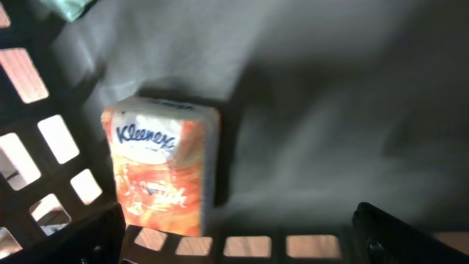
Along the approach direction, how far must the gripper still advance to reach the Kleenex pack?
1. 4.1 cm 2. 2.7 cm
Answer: 2
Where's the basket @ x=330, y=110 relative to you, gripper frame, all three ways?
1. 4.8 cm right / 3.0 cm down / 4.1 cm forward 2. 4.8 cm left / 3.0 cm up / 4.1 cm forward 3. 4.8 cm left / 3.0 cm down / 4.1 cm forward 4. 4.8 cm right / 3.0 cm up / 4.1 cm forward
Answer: 4
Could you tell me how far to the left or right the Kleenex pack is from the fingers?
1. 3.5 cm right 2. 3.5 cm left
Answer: 2
